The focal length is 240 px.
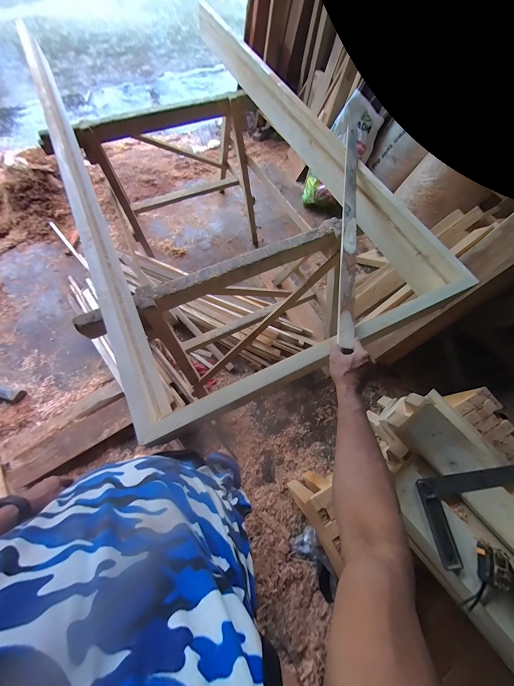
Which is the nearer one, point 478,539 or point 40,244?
point 478,539

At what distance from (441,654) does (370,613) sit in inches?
37.18

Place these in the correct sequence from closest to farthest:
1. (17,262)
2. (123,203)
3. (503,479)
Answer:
1. (503,479)
2. (123,203)
3. (17,262)

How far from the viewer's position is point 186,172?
2069 mm

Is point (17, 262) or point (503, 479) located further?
point (17, 262)

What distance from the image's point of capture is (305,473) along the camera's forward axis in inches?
50.67

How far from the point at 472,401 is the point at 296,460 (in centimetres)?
84.6

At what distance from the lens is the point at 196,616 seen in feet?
0.580

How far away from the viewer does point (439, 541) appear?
604 millimetres

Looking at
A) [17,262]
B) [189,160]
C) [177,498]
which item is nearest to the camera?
[177,498]

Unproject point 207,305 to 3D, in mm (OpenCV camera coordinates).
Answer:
(-296, -229, 1452)

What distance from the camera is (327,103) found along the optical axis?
5.651 ft

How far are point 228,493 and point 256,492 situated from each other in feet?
2.938

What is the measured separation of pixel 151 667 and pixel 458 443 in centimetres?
86.3

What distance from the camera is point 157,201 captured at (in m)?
1.637

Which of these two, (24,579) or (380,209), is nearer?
(24,579)

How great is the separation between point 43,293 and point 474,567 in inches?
93.72

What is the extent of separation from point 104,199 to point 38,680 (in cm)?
251.3

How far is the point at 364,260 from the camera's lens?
5.660 feet

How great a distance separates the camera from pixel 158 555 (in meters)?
0.226

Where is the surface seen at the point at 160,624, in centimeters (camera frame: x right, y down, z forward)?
(-6.4, 18.6, 16.9)

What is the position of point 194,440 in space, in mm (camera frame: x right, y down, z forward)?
(-332, 511, 1313)

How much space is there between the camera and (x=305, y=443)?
135.7cm
